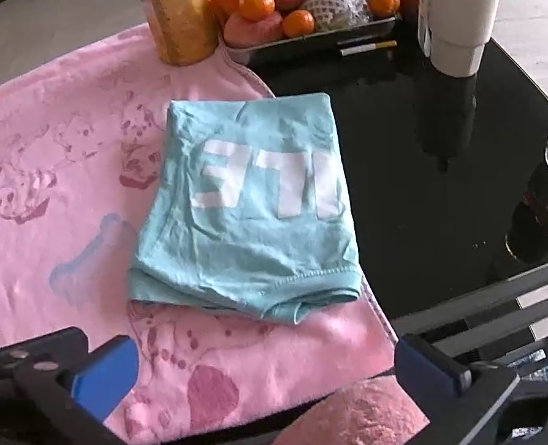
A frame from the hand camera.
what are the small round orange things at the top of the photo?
they look like small oranges or other citrus fruit.
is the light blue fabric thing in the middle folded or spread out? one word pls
folded
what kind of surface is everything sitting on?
it's a shiny black tabletop, partly covered by a pink patterned cloth.
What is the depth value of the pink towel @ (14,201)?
49 cm.
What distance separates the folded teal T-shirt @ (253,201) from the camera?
43 cm.
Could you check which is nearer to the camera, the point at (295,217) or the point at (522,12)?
The point at (295,217).
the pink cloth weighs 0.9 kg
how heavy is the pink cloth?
the pink cloth weighs 0.9 kg.
